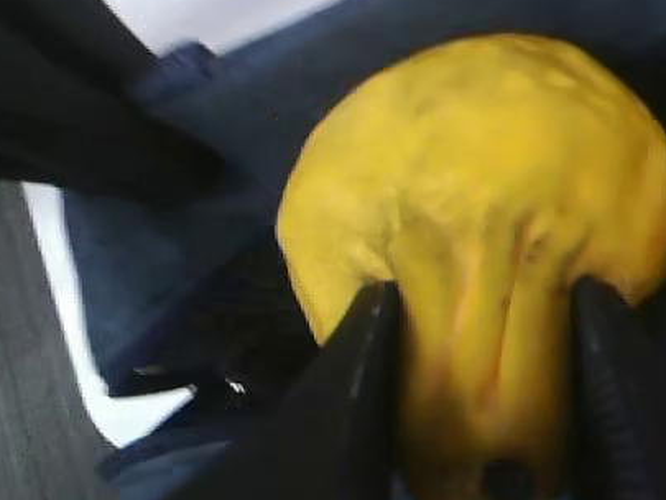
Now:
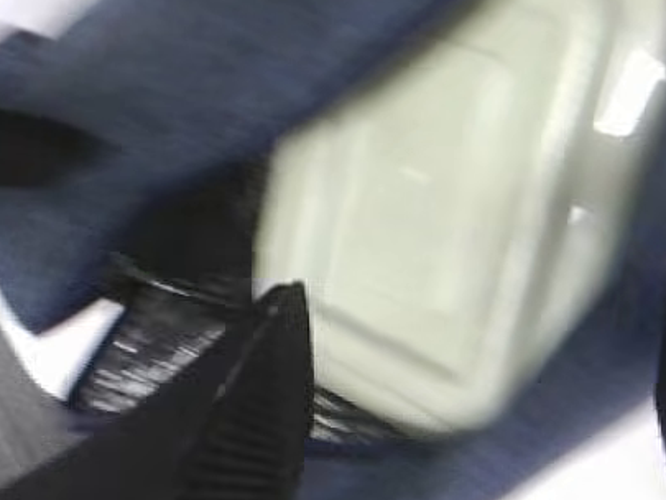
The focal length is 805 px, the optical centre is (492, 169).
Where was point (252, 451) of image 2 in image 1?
on the gripper
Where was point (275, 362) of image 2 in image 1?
on the gripper
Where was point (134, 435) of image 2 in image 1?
on the gripper
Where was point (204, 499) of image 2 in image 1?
on the gripper
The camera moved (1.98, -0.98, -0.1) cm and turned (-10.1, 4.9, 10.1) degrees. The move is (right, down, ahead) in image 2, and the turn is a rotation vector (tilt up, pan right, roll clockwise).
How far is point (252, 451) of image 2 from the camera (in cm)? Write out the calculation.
In image 1: it moves with the camera, so can't triangulate
Depth ≈ 9.3 cm
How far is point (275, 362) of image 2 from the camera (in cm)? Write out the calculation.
In image 1: it moves with the camera, so can't triangulate
Depth ≈ 10.0 cm
